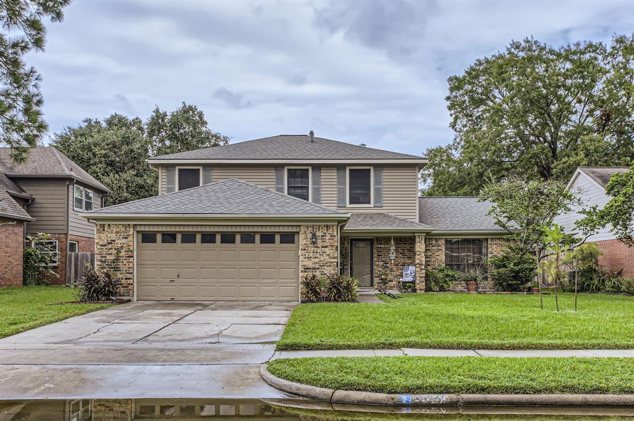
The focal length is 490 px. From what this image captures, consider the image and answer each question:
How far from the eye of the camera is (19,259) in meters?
20.1

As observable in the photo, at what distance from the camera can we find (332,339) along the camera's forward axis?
841 cm

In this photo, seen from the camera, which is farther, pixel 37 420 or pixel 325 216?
pixel 325 216

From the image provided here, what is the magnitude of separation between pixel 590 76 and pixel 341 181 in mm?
18373

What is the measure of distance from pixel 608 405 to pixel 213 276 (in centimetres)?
1146

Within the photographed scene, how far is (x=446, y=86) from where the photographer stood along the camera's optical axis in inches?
1357

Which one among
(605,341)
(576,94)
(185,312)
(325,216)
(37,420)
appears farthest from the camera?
(576,94)

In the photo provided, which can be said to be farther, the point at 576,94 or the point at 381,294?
the point at 576,94

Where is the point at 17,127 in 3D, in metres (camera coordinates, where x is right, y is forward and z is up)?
(-6.05, 9.97, 1.69)

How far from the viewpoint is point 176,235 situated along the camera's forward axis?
15.1m

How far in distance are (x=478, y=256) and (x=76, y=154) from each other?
24.6 m

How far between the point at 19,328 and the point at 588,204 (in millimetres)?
20562

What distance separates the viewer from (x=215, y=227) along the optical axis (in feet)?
49.4

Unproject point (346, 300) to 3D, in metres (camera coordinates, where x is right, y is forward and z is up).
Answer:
(0.87, 14.55, -2.65)

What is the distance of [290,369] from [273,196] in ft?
33.0

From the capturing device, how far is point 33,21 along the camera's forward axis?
10266 millimetres

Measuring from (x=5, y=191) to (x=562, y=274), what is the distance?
2212 centimetres

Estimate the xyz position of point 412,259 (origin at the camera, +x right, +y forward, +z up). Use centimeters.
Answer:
(368, 1911, -192)

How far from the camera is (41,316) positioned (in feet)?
37.3

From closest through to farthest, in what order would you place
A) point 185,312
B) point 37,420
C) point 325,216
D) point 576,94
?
point 37,420 < point 185,312 < point 325,216 < point 576,94

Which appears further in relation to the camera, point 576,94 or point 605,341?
point 576,94

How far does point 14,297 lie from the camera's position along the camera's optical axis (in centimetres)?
1572

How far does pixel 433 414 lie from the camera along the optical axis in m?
5.32
